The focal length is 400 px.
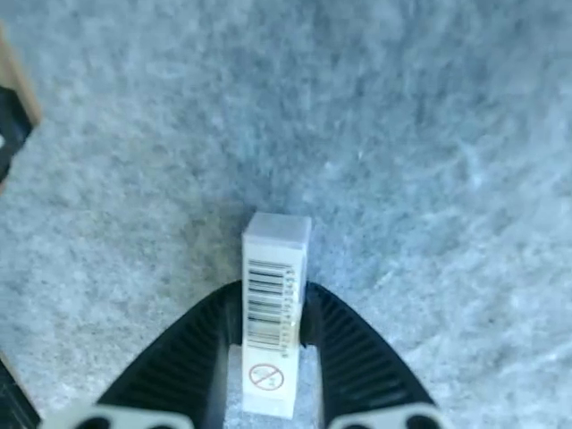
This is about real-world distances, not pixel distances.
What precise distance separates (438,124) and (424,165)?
0.01 metres

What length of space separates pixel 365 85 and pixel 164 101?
2.25 inches

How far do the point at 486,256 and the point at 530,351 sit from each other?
1.86 inches

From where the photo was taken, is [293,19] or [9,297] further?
[9,297]

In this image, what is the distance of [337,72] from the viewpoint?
111mm

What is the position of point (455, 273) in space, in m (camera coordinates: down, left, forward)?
(0.020, -0.053, 0.137)

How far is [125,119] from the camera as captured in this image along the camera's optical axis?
0.385ft

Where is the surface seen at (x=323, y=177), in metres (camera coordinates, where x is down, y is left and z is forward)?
(-0.012, -0.008, 0.124)

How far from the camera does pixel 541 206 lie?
0.412 feet

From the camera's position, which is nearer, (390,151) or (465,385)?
(390,151)

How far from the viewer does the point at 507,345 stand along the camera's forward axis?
0.15 meters

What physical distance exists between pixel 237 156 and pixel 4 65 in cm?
6.8

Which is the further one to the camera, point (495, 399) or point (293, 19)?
point (495, 399)

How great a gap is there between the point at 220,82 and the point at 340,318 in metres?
0.07

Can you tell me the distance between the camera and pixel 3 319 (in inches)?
5.91

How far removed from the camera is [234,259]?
13.8 centimetres

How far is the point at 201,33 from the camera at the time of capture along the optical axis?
107 mm

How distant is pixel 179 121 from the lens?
0.385 feet

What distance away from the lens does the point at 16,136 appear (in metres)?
0.12

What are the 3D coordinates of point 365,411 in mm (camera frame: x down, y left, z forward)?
(39, -14, 80)

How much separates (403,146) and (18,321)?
151 mm
